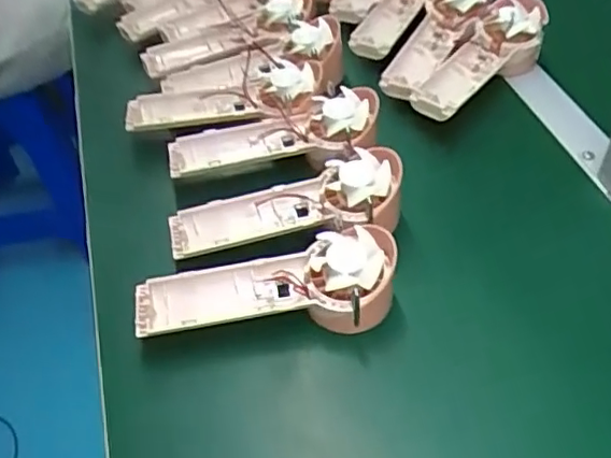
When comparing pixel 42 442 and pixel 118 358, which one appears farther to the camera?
pixel 42 442

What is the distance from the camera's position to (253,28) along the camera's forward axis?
614mm

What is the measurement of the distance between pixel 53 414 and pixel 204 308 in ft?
3.372

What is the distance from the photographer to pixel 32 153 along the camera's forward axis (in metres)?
1.105

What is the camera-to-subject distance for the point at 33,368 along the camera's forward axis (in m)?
1.316

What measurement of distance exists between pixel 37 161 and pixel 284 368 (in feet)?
2.919

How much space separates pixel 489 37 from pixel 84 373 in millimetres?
1058

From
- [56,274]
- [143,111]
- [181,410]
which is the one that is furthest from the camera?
[56,274]

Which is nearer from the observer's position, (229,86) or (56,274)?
(229,86)

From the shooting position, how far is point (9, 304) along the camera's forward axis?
1.327m

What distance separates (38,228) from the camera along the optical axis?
1.265 meters

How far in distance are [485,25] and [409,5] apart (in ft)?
0.315

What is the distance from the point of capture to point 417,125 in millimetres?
531

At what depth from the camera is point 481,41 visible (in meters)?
0.590

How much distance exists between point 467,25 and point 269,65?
0.655 feet

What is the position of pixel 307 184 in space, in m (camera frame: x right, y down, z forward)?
(0.001, -0.034, 0.483)

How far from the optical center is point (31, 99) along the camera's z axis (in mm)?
1052

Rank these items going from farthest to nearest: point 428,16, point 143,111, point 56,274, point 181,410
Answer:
point 56,274
point 428,16
point 143,111
point 181,410

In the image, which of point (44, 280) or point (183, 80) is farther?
point (44, 280)

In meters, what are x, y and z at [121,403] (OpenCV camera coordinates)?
(-0.120, 0.114, 0.412)

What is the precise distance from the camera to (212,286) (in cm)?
44.0

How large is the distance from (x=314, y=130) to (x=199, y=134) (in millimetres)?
95

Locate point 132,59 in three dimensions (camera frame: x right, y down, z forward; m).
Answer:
(-0.168, -0.165, 0.619)
